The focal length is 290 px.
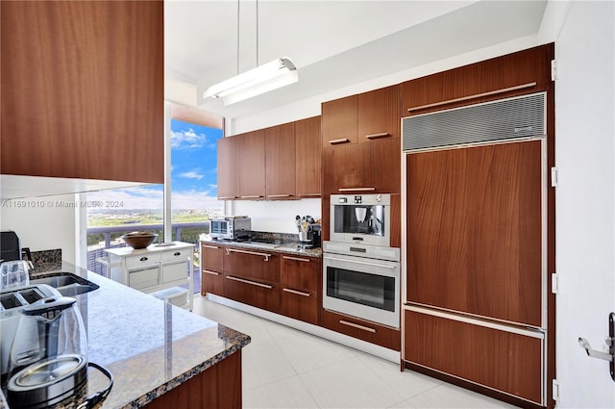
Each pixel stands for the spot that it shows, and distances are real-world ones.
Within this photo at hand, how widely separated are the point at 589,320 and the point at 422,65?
253cm

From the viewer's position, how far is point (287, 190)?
11.3ft

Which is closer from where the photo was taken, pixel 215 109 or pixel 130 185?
pixel 130 185

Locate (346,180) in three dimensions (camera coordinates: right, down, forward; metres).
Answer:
(0.37, -0.23, 2.72)

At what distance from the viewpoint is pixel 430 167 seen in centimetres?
221

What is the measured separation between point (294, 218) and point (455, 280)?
2160 mm

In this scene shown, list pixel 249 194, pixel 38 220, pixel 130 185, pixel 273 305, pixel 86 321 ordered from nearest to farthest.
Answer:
pixel 130 185 < pixel 86 321 < pixel 38 220 < pixel 273 305 < pixel 249 194

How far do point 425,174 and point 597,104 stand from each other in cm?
124

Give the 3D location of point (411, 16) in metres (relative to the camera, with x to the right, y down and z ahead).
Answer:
(0.82, -1.47, 2.23)

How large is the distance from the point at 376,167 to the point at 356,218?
50 centimetres

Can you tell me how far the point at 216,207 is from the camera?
4602 millimetres

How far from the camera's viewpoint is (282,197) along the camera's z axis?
3520mm

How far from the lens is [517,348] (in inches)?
73.6

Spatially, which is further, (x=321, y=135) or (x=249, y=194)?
(x=249, y=194)

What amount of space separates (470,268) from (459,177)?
661 millimetres

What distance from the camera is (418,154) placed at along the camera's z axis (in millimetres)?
2273

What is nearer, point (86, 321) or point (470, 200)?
point (86, 321)

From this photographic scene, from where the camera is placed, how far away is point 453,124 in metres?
2.12

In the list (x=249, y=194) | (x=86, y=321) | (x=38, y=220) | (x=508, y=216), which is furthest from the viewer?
(x=249, y=194)

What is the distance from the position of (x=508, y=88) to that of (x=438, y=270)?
1.35 m

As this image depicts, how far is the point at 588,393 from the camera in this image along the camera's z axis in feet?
3.46

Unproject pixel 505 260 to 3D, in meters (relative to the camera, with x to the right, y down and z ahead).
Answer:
(1.33, 0.37, 1.91)

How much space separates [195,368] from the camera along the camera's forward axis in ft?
2.88
